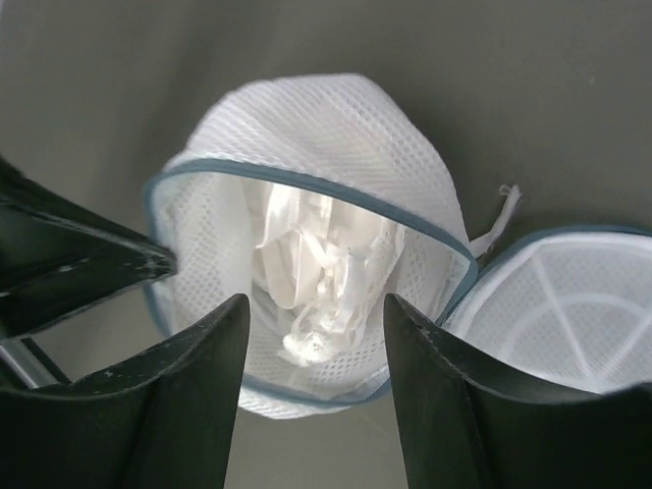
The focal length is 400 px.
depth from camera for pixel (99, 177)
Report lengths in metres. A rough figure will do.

0.36 m

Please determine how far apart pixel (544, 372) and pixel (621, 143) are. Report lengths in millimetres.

129 mm

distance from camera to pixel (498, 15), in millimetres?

226 mm

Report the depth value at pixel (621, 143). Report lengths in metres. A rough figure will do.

0.21 m

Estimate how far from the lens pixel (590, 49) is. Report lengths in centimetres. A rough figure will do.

21 cm

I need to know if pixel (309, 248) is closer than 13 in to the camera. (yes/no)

yes

